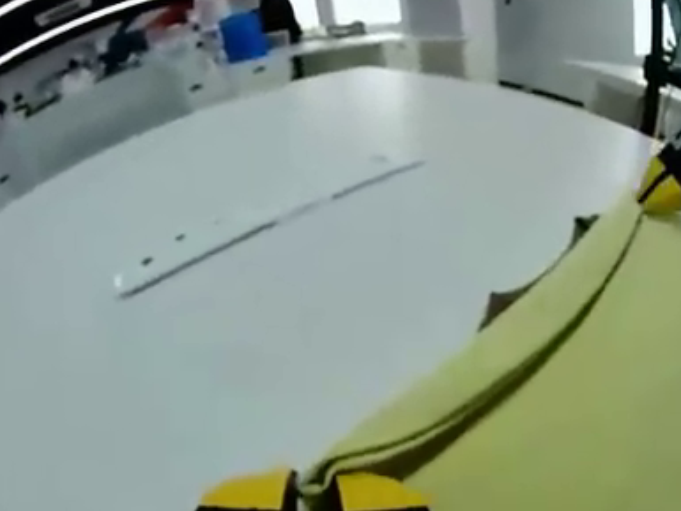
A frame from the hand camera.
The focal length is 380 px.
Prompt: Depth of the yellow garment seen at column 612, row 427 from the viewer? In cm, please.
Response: 12.1cm.

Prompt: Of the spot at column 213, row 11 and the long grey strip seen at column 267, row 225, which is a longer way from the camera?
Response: The spot at column 213, row 11.

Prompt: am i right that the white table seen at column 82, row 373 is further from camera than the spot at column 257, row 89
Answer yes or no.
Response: No.

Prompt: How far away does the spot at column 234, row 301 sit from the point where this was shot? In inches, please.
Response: 8.5in.

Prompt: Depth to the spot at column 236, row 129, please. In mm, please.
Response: 534mm.

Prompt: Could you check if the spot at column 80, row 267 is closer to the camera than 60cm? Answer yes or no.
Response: Yes.

